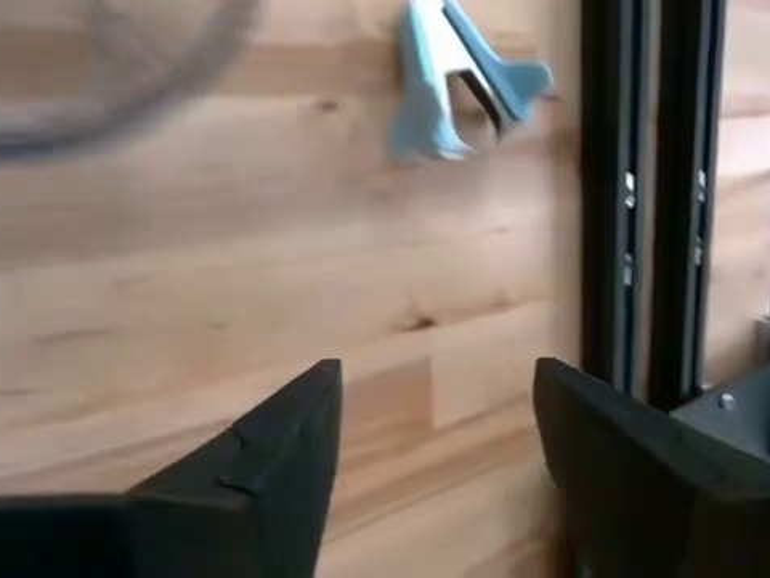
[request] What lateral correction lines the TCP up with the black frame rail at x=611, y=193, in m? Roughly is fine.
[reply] right: 0.09
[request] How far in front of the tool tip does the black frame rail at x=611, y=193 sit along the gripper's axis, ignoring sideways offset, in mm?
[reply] 142
